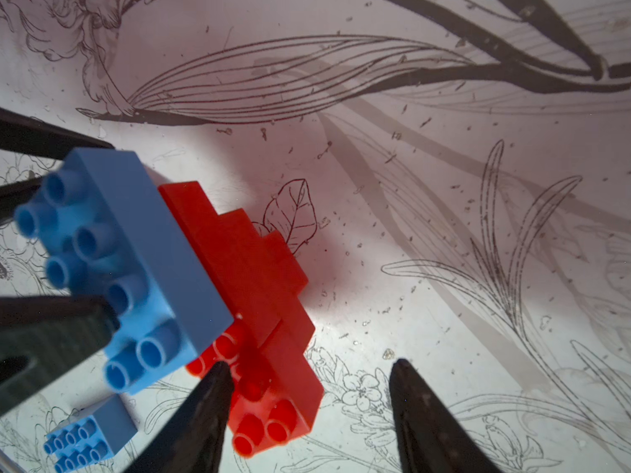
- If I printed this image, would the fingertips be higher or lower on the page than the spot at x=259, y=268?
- lower
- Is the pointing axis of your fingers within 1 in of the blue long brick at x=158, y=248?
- no
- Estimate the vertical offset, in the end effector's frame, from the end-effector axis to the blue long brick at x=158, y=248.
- up by 1.7 in
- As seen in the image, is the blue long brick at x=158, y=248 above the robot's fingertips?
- yes
